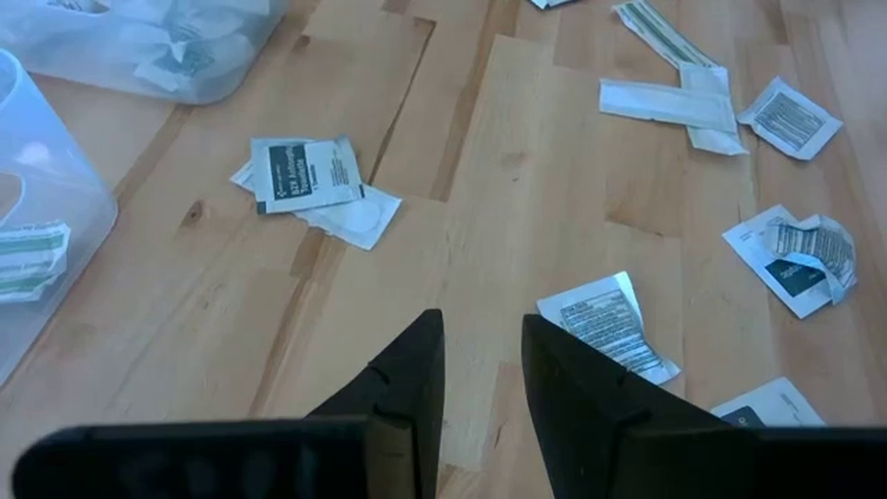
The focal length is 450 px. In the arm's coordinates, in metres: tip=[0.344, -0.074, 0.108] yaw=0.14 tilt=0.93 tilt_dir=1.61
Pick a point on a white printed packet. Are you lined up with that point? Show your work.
White printed packet: at (793, 124)
Where the gripper would land if lowered straight down: (443, 423)
Gap right in the picture ~ 0.231 m
Gap up in the picture ~ 0.190 m
Picture right, in the arm's axes = (cos(yaw), sin(yaw)) = (cos(0.14), sin(0.14)) = (0.990, 0.140)
Picture up, in the arm's axes = (-sin(yaw), cos(yaw)) = (-0.140, 0.990)
Move = gap right * picture right + gap up * picture up = 0.231 * (0.990, 0.140) + 0.190 * (-0.140, 0.990) = (0.202, 0.220) m
New position = tip + move = (0.344, -0.074) + (0.202, 0.220) = (0.546, 0.146) m
Distance to move = sqrt(0.202**2 + 0.220**2) = 0.299 m
Lined up (within 0.02 m)? 0.299 >= 0.02, so no
